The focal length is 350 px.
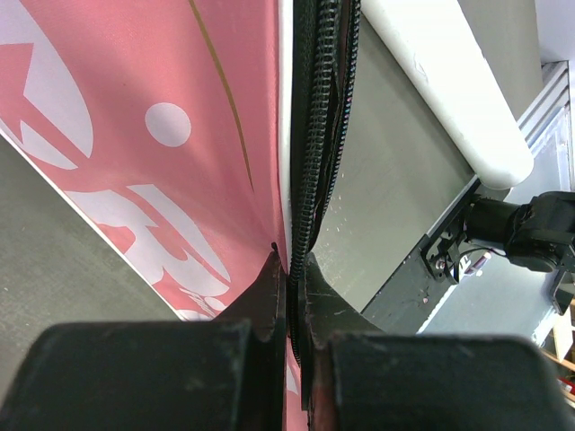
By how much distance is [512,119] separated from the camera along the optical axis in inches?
15.18

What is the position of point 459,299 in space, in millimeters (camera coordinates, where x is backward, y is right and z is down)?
(-544, 261, 130)

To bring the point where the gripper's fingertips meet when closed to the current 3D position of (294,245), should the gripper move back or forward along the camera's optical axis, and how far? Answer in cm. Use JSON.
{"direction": "back", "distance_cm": 4.9}

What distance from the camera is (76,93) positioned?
0.652ft

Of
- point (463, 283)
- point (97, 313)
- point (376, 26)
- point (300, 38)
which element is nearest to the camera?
point (300, 38)

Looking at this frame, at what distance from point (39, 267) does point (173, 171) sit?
0.102 meters

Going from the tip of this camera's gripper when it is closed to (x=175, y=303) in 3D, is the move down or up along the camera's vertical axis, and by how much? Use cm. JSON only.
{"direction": "down", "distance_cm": 4.8}

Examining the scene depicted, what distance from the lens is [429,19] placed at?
11.10 inches

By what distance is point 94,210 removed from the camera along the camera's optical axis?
22.2 centimetres

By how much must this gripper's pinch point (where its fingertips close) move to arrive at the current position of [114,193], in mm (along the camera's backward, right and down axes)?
(-74, -115, -34)

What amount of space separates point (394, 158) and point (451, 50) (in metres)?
0.115

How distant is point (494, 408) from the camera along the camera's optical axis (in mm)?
29

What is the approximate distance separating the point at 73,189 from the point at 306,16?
0.640 ft

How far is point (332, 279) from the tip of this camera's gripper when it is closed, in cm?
23.2

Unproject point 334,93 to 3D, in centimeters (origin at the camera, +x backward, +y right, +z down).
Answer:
(-8.7, 1.1, -3.0)

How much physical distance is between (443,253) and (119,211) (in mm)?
399

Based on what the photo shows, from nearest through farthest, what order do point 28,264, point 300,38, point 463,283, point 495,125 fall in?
point 300,38
point 28,264
point 495,125
point 463,283

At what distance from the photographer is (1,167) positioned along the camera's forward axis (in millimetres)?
194

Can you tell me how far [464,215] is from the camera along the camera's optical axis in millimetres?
470

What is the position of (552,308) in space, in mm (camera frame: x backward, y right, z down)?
(-818, 613, 218)

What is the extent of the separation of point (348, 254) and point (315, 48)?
0.314 metres

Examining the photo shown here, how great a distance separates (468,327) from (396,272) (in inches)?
10.19

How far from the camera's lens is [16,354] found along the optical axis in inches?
8.71

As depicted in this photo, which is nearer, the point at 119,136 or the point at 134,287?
the point at 119,136

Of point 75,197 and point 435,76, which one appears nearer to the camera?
point 75,197

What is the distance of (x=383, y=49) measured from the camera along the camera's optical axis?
334mm

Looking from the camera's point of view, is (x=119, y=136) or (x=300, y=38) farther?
(x=119, y=136)
